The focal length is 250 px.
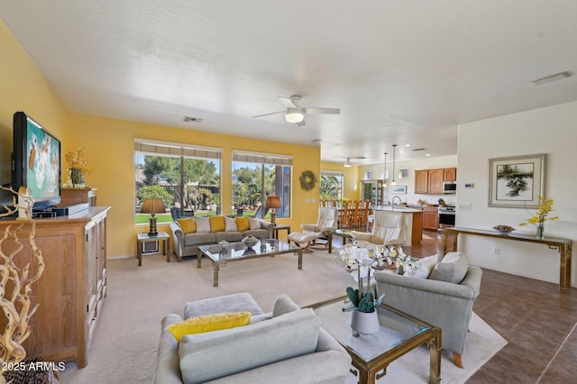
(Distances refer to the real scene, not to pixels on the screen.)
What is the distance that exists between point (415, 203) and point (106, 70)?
10.1 metres

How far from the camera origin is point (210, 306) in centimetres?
203

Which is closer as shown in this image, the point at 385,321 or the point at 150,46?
the point at 385,321

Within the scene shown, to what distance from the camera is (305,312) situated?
1.26m

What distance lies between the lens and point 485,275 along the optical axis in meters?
4.16

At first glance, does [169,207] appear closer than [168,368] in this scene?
No

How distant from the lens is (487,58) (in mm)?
2496

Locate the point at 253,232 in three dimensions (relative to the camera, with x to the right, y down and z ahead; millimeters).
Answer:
(-738, 853, 5363)

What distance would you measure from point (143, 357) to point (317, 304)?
1.48m

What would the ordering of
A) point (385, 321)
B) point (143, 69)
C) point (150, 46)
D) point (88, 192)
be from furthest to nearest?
point (88, 192)
point (143, 69)
point (150, 46)
point (385, 321)

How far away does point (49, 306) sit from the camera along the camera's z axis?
183cm

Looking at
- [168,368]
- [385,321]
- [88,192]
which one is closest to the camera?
[168,368]

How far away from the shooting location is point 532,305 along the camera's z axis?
308cm

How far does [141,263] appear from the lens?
4.47 m

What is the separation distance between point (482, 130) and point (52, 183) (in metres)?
6.39

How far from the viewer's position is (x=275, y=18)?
198 cm

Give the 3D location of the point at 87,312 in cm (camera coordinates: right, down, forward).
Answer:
(-165, 99, 207)

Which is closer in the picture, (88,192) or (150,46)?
(150,46)

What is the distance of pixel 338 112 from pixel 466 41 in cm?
149

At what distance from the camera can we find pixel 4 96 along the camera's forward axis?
2.10m

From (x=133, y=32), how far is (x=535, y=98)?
5005 millimetres

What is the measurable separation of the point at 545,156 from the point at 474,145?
3.29 ft

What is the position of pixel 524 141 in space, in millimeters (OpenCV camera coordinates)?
(3889, -825, 4160)
